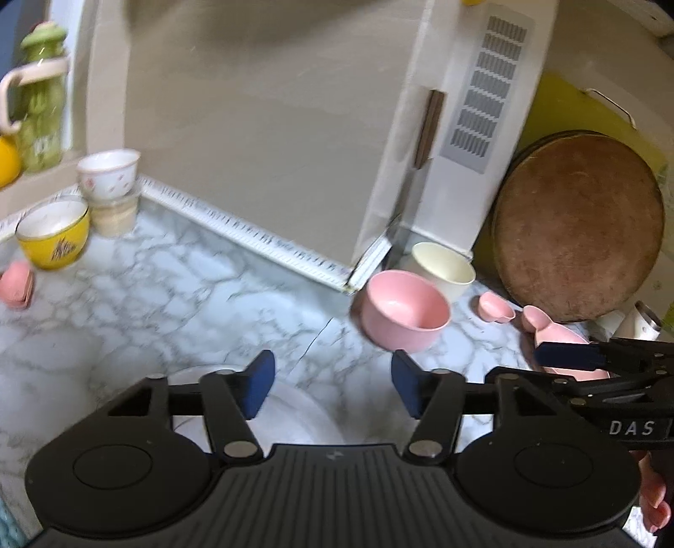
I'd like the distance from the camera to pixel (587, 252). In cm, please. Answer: approximately 43.1 centimeters
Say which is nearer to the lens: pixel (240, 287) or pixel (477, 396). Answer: pixel (477, 396)
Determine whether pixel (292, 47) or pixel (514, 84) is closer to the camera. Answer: pixel (292, 47)
